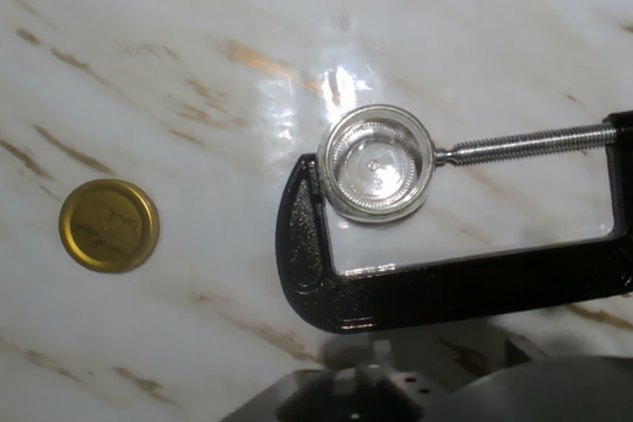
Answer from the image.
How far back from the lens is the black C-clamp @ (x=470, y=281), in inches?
16.6 inches
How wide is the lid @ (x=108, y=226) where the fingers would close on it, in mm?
75 millimetres
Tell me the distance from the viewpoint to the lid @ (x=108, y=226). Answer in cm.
41.8 centimetres
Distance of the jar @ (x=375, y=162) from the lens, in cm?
42.5 centimetres
